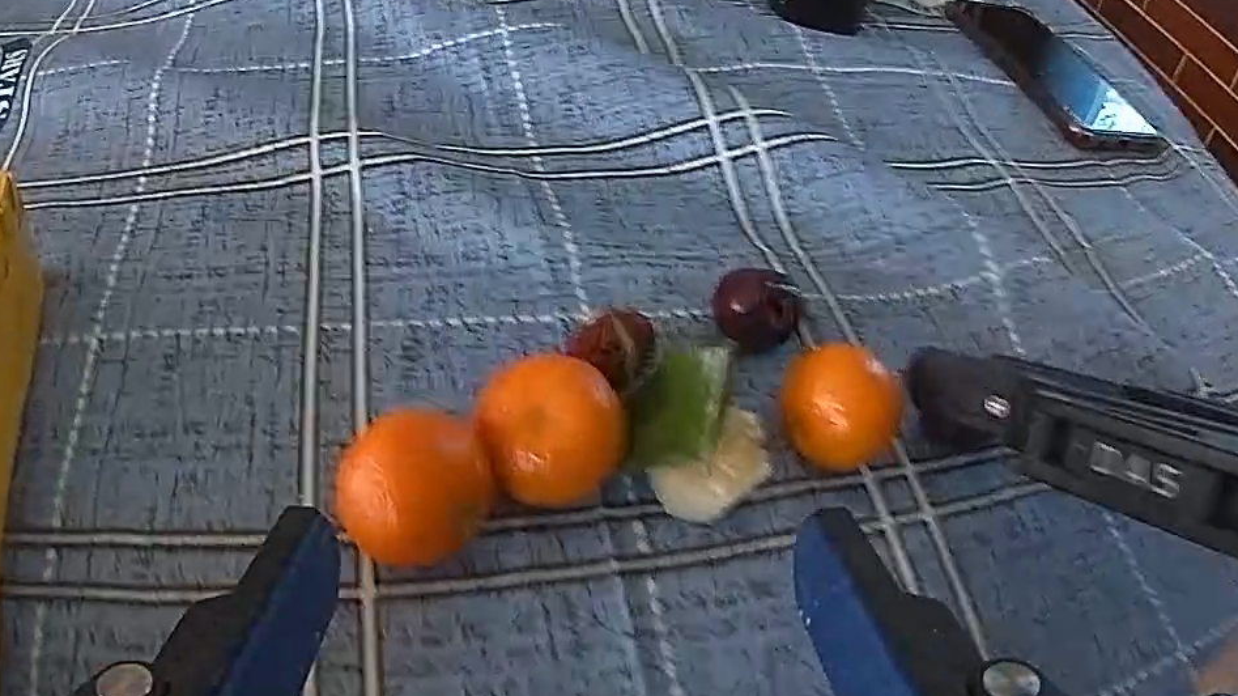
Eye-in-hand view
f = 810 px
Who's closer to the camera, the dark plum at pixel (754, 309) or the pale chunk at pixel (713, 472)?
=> The pale chunk is nearer.
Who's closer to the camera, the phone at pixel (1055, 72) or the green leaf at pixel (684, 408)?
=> The green leaf is nearer.
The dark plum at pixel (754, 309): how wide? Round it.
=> Just about 0.03 m.
